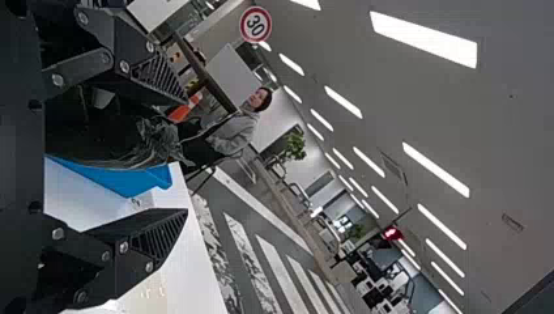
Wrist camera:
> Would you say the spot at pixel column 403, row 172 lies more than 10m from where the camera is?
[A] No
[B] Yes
[A] No
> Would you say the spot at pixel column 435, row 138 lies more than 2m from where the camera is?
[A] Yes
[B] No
[A] Yes
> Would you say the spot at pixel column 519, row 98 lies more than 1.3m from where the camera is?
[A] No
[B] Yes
[B] Yes
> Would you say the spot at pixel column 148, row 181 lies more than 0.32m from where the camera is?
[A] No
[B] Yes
[B] Yes
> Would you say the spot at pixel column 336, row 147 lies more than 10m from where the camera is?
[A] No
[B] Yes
[A] No
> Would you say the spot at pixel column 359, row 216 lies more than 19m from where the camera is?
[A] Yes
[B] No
[B] No
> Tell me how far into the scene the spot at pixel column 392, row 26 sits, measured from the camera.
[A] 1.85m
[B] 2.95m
[B] 2.95m
